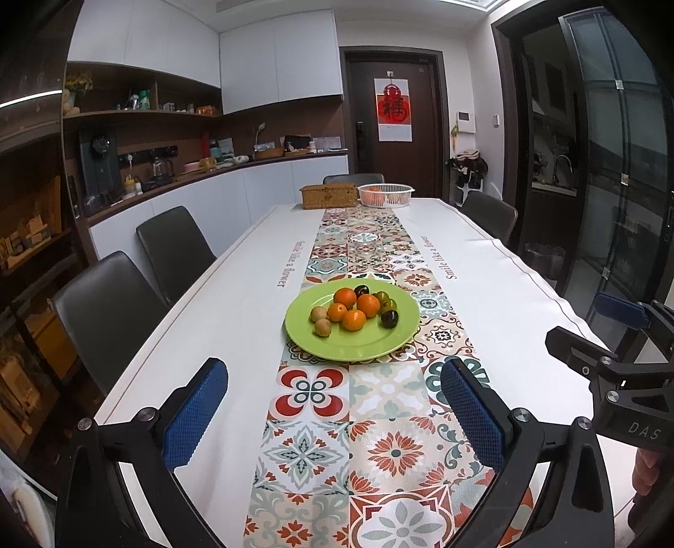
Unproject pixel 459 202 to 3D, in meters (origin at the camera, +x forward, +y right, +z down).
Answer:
(2.171, 1.192, -0.802)

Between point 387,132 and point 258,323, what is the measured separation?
2.44m

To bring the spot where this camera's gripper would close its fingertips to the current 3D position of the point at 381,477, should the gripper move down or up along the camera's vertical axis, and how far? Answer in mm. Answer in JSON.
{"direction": "down", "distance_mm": 159}

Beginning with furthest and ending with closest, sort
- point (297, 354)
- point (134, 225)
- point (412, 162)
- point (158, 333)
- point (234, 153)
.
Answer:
1. point (412, 162)
2. point (234, 153)
3. point (134, 225)
4. point (158, 333)
5. point (297, 354)

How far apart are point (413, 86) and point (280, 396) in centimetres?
278.4

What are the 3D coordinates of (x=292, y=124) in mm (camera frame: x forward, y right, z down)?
(2013, -375, -1475)

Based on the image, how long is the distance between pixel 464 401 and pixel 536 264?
242.5cm

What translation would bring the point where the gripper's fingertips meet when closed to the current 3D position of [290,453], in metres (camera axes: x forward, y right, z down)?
(0.110, -0.048, 0.149)

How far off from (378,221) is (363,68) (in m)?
2.10

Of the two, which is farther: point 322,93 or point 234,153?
point 234,153

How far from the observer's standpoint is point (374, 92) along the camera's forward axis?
1.98 metres

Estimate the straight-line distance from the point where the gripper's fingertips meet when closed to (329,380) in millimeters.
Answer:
221

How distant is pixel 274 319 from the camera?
1.518 feet

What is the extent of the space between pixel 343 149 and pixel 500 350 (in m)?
2.24

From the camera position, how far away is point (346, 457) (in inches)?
9.18

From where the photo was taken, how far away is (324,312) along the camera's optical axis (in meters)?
0.43

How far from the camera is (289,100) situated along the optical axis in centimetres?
169.0

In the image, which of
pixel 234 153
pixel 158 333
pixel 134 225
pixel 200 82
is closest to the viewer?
pixel 158 333

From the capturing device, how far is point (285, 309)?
0.49 m

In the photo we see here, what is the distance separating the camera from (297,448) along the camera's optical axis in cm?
24.6

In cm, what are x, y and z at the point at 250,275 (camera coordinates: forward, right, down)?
(63.0, -21.1, -2.8)

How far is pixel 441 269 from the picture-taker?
578 mm

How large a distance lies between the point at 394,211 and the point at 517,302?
71.3cm

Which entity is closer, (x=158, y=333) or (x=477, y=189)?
(x=158, y=333)

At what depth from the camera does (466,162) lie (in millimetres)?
1887

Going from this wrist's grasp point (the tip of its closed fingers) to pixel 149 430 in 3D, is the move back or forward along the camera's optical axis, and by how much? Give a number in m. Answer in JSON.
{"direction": "back", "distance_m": 0.075}
